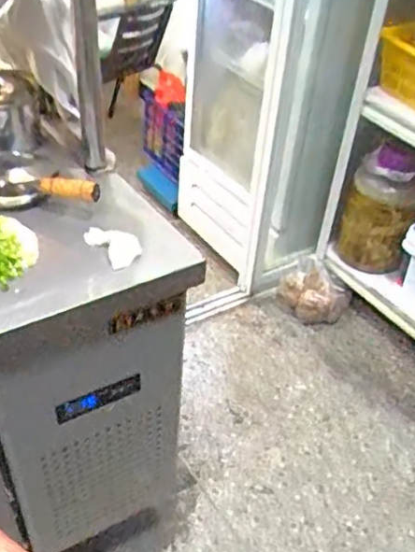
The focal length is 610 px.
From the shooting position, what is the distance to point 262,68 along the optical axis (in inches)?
76.07

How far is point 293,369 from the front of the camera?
1.760 metres

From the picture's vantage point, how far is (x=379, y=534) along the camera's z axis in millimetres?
1353

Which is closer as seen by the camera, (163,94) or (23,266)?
(23,266)

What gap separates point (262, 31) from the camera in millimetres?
1878

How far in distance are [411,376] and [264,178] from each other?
758mm

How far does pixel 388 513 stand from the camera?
4.579 feet

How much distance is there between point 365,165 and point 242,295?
1.702 feet

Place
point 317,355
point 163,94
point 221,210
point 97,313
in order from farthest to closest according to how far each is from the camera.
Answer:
point 163,94, point 221,210, point 317,355, point 97,313

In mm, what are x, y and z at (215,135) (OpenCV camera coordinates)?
(21, -463, 2215)

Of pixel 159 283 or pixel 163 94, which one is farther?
pixel 163 94

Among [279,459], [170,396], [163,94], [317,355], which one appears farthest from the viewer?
[163,94]

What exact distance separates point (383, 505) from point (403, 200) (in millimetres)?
844

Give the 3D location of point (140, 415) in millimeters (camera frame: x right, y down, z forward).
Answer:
(-115, 240, 1018)

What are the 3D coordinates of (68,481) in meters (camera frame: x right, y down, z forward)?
(-0.242, 0.356, 1.003)

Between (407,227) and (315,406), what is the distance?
1.896 feet

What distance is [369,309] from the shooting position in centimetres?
187.2

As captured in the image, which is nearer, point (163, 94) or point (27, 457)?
point (27, 457)

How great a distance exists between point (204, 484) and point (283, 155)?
991mm

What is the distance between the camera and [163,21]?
8.632 ft

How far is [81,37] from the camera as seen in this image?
97.4cm

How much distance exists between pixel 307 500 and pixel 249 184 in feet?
3.464

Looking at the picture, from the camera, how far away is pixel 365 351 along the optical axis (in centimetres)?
182.4
